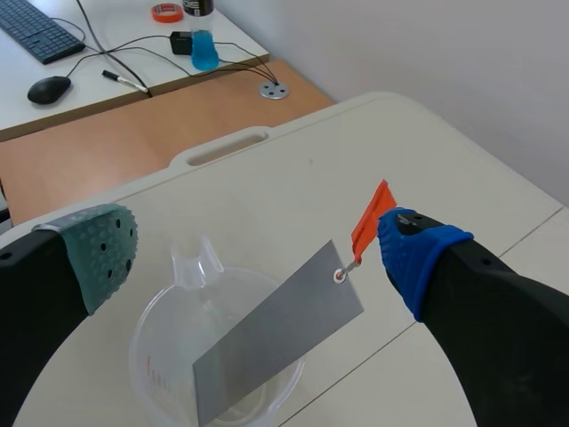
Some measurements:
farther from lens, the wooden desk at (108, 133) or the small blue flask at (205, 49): The small blue flask.
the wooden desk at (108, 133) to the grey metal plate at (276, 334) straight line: 69.5 centimeters.
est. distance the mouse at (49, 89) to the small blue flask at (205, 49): 36.6 centimeters.
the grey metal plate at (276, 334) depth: 19.6 centimeters.
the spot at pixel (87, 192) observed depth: 63.4 centimeters.
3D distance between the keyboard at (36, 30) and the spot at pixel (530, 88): 115.2 centimeters.
